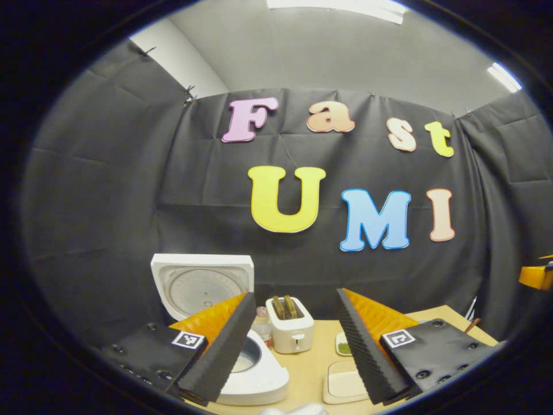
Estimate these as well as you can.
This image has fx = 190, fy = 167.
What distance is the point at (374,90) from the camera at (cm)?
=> 176.0 cm
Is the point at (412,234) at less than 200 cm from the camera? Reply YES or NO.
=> YES
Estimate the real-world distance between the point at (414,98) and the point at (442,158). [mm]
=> 1917 mm
